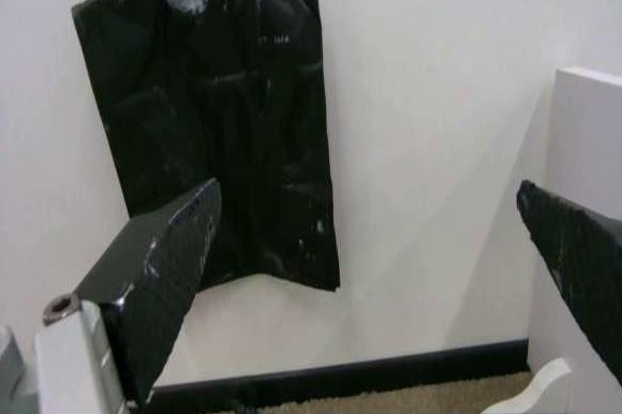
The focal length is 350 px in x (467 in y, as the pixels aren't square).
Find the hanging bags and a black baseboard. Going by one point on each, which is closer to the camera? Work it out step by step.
Hanging bags: at (221, 105), depth ≈ 46.9 cm
Black baseboard: at (344, 380), depth ≈ 64.2 cm
Compare the depths: 46.9 < 64.2
Closer to the camera: hanging bags
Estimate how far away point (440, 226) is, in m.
0.58
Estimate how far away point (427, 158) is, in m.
0.54
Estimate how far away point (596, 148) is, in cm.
43.9
